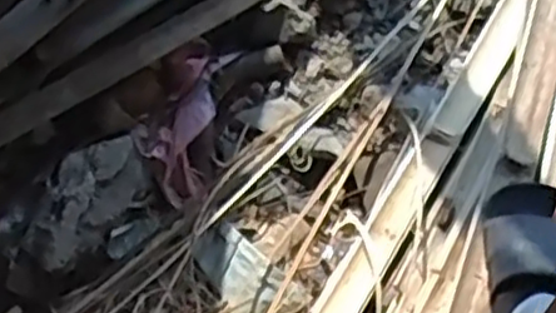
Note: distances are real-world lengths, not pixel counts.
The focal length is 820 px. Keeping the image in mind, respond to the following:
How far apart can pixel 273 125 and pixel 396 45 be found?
19.9 cm

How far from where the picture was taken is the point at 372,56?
105.9 centimetres

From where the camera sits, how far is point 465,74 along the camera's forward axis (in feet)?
3.287

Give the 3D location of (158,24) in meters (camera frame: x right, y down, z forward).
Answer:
(-0.148, -0.164, 1.010)

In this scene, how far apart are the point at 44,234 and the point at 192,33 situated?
0.300m

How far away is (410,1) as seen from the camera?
1106 mm

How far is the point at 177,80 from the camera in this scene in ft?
3.312

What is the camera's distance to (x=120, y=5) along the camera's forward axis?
100.0 centimetres

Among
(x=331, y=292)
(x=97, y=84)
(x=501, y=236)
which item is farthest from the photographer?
(x=97, y=84)

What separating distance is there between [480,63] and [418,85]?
3.24 inches

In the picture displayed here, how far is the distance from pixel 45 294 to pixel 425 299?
45.4 cm

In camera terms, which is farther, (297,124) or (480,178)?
(297,124)

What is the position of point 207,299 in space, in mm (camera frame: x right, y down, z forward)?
(-82, 166, 951)

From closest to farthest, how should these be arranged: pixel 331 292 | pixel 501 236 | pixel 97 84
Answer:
pixel 501 236
pixel 331 292
pixel 97 84

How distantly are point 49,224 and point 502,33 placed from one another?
0.596 meters

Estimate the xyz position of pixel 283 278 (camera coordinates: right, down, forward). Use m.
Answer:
(0.007, 0.143, 0.956)

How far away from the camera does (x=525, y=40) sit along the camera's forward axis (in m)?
0.991

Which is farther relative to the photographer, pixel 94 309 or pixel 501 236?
pixel 94 309

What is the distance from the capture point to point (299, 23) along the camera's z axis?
103.3cm

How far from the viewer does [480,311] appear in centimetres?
82.2

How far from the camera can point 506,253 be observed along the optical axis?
0.784 m

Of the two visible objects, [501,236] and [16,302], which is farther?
[16,302]

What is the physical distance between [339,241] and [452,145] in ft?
0.566
